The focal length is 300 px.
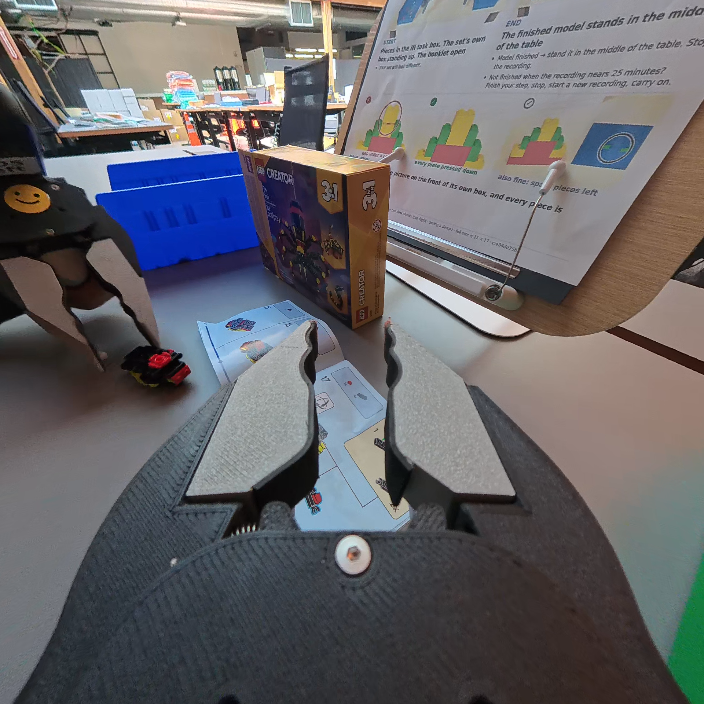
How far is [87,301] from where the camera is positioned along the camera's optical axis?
11.48 inches

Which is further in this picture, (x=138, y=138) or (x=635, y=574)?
(x=138, y=138)

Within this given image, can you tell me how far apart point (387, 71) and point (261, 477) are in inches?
15.36

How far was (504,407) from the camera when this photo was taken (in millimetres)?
227

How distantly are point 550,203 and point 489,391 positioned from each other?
142 millimetres

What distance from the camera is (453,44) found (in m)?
0.250

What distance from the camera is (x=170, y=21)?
495.0cm

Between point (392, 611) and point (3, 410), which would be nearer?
point (392, 611)

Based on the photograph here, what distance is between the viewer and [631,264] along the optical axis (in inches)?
7.04

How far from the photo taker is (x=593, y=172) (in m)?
0.190

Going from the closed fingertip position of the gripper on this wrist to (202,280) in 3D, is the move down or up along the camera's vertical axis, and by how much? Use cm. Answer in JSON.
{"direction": "up", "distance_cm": 8.1}

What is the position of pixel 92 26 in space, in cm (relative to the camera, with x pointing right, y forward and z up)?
(-415.6, 473.9, 521.5)

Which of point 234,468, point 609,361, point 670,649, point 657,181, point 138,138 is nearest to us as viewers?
point 234,468

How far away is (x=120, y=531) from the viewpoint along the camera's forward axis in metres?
0.056

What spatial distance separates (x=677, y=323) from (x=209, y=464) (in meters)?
0.433

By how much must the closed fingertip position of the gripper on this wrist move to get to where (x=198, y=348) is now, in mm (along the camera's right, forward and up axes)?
(-150, 135, -11)

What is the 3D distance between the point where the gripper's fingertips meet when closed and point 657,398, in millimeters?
254

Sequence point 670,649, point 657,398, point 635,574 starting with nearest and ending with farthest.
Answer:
point 670,649 → point 635,574 → point 657,398

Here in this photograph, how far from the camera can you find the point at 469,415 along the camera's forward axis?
0.083 meters

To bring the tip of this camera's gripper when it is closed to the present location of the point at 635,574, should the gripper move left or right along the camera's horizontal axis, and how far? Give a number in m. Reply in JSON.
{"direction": "right", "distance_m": 0.143}

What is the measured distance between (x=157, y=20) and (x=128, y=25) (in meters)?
0.463

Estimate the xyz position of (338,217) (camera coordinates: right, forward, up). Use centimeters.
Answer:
(-1.1, 23.8, 10.8)

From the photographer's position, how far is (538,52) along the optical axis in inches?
8.18

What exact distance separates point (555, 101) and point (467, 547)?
28.1 centimetres

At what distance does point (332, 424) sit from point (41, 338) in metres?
0.327

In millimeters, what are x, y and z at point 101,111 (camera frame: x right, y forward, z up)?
(-2420, 2848, 2321)
